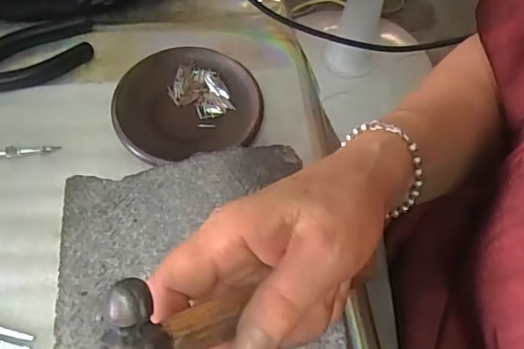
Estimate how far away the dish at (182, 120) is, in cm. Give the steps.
Endpoints: (110, 108), (264, 108)
Actual span ~ 12.1 cm
Apparent span = 264 - 110 = 154 px
Focal length ~ 510 px
Distance = focal length * actual span / apparent span = 510 * 12.1 / 154 = 40.1 cm
